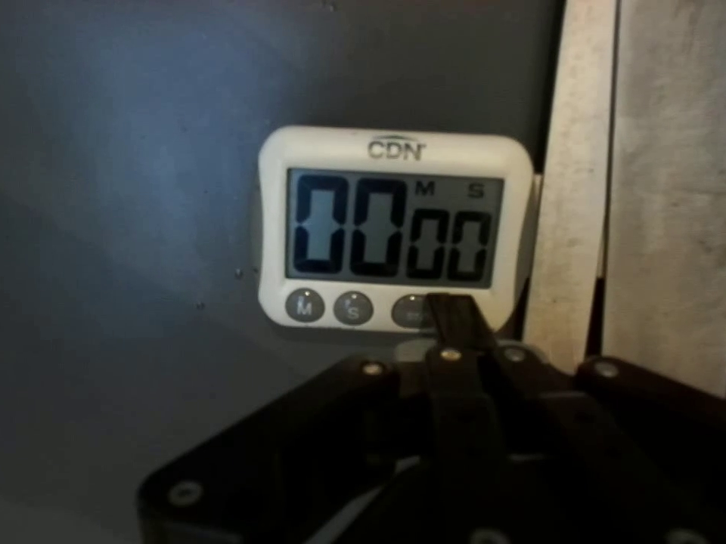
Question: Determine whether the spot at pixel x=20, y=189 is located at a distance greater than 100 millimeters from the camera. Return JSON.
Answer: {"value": true}

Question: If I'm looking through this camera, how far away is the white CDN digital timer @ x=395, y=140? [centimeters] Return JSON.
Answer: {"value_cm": 15.7}

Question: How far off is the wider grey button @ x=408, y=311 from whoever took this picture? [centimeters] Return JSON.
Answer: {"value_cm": 17.1}

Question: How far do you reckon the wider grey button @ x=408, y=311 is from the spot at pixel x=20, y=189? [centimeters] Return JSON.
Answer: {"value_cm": 13.9}

